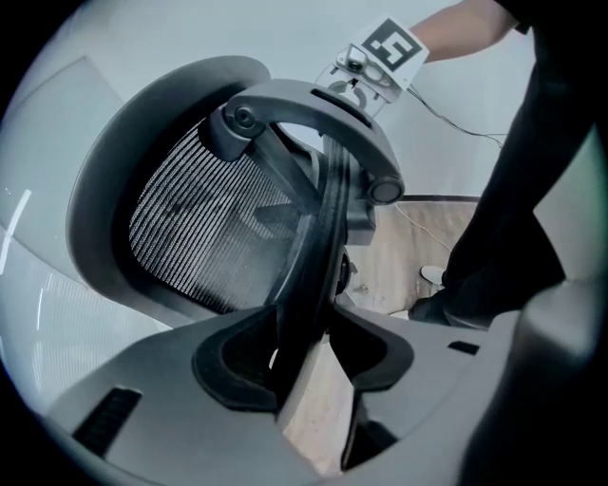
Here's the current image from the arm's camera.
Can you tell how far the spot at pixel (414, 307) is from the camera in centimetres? 73
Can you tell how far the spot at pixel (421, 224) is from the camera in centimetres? 94
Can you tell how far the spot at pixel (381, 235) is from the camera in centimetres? 99
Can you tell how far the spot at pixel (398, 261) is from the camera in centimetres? 89
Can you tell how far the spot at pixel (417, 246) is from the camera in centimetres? 89
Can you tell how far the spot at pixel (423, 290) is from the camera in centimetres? 77
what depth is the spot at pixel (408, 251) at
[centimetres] 90
